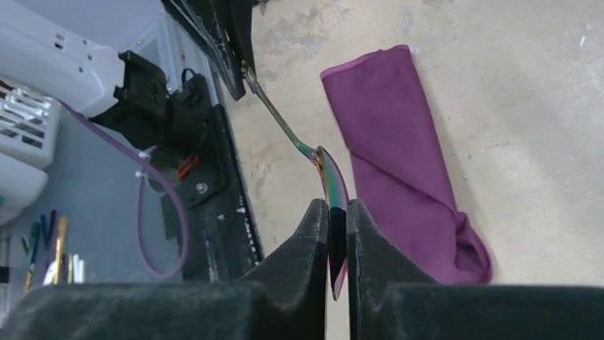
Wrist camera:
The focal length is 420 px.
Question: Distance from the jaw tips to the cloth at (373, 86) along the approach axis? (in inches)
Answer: 9.8 in

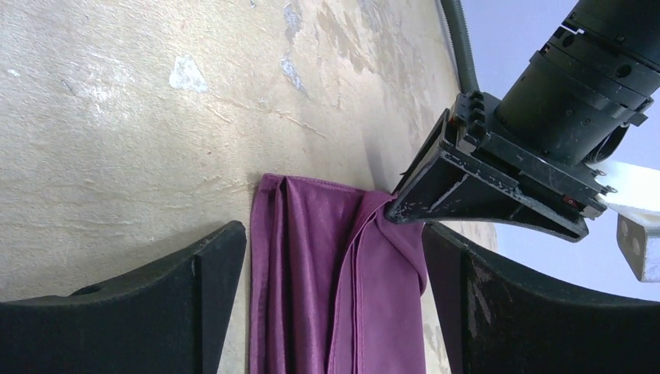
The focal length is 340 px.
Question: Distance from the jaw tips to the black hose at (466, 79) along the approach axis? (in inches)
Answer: 14.1 in

